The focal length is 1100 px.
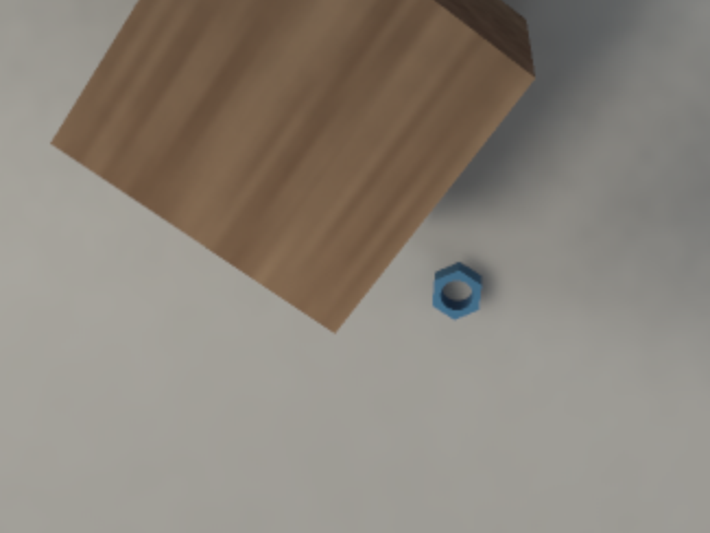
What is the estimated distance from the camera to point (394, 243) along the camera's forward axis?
16.9 cm

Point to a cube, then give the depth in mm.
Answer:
(300, 81), 161 mm

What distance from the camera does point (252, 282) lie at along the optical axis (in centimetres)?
23.1

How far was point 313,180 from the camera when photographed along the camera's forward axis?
0.167 meters

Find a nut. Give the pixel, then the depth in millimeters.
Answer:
(453, 304), 225 millimeters

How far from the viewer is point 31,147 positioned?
0.741 ft

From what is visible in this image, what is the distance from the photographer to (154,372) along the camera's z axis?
0.242m

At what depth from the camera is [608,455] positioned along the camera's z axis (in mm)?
237
